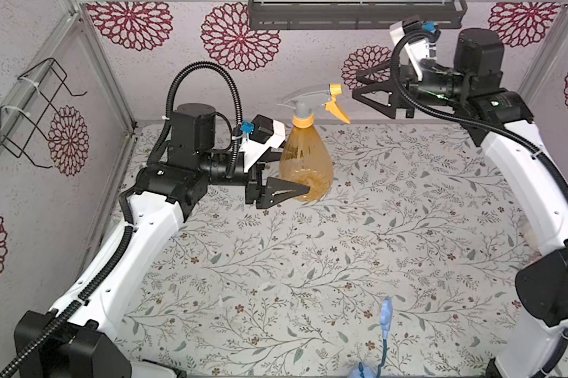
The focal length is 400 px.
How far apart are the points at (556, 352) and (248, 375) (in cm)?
54.2
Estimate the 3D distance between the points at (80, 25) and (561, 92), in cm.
123.0
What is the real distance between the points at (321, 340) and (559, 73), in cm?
90.8
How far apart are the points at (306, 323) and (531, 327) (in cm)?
44.4
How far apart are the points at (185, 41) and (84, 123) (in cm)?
33.7
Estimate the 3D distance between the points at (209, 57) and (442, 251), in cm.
78.9
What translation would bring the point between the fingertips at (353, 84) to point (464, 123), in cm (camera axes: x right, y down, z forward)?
15.3, 7.5, -8.8
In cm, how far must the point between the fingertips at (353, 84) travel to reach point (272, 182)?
22.3
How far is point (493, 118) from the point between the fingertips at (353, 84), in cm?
22.8
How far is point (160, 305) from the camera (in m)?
0.883
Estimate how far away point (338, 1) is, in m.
0.941
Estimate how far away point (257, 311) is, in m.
0.876
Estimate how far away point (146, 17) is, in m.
1.007
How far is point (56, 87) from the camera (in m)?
0.850
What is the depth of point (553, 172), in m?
0.516
